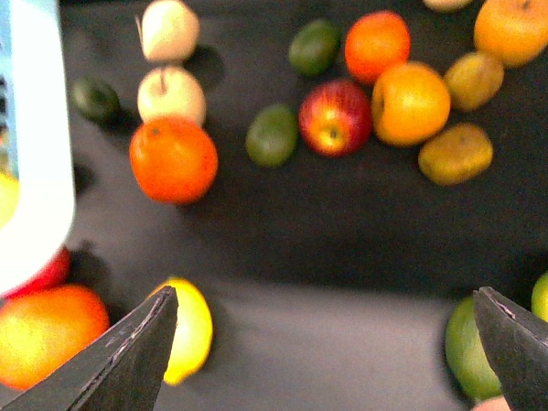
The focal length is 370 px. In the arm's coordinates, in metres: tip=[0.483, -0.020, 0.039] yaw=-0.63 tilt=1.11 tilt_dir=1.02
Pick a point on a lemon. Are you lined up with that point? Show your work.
Lemon: pixel (194, 332)
Where the gripper would land, going straight down: (343, 406)
Error right in the image ≈ -0.124 m
Error up in the image ≈ 0.053 m
Image right, in the arm's axes = (cos(yaw), sin(yaw)) = (cos(-0.63), sin(-0.63)) = (0.808, -0.589)
Image up, in the arm's axes = (-sin(yaw), cos(yaw)) = (0.589, 0.808)
Move = error right × image right + error up × image up = -0.124 × (0.808, -0.589) + 0.053 × (0.589, 0.808) = (-0.069, 0.116) m
Target = tip + move = (0.483, -0.020) + (-0.069, 0.116) = (0.414, 0.096) m
Length of the move = √((-0.069)² + 0.116²) = 0.135 m
Lined up (within 0.02 m)? 0.135 ≥ 0.02, so no
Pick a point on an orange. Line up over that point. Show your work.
Orange: pixel (379, 37)
Where the gripper would land, going straight down: (343, 406)
Error right in the image ≈ 0.071 m
Error up in the image ≈ 0.383 m
Image right, in the arm's axes = (cos(yaw), sin(yaw)) = (cos(-0.63), sin(-0.63)) = (0.808, -0.589)
Image up, in the arm's axes = (-sin(yaw), cos(yaw)) = (0.589, 0.808)
Move = error right × image right + error up × image up = 0.071 × (0.808, -0.589) + 0.383 × (0.589, 0.808) = (0.283, 0.268) m
Target = tip + move = (0.483, -0.020) + (0.283, 0.268) = (0.766, 0.248) m
Length of the move = √(0.283² + 0.268²) = 0.390 m
Already lined up (within 0.02 m)? 0.390 ≥ 0.02, so no
